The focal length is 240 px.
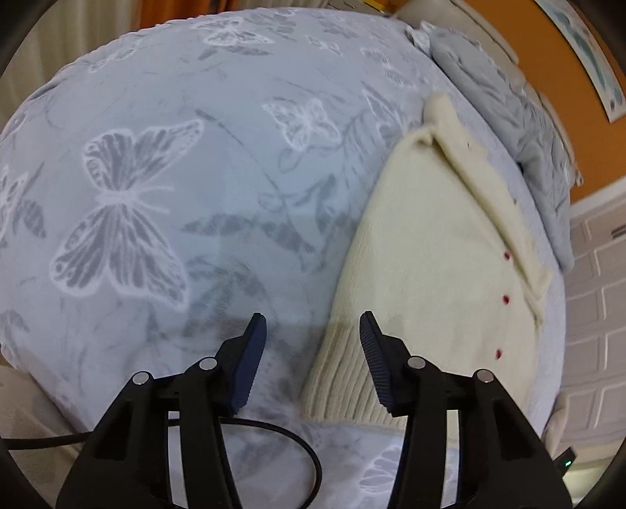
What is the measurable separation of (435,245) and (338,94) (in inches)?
7.42

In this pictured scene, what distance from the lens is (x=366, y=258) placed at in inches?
6.67

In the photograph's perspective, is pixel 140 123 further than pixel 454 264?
No

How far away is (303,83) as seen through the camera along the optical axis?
20.3cm

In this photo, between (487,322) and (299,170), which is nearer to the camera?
(299,170)

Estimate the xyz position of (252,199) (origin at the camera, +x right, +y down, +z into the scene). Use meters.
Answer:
(-0.037, -0.035, 0.146)

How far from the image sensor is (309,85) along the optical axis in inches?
8.08

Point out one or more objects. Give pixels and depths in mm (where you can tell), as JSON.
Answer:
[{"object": "grey duvet", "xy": [520, 117]}, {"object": "cream knitted cardigan", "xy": [434, 250], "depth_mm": 206}, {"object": "black cable", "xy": [297, 437]}, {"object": "bed cover", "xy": [157, 164], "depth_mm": 124}]

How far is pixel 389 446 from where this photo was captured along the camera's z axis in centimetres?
13.9

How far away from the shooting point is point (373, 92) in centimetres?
26.0

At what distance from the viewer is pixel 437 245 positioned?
21.1cm

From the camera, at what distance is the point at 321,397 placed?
5.08 inches

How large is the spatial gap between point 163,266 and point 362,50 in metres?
0.462

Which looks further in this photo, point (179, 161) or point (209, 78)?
point (209, 78)

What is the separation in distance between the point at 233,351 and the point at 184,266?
0.061 m

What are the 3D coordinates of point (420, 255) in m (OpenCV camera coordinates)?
(0.094, 0.000, 0.196)

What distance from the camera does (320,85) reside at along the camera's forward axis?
213mm

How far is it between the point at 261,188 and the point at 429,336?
17.3 centimetres
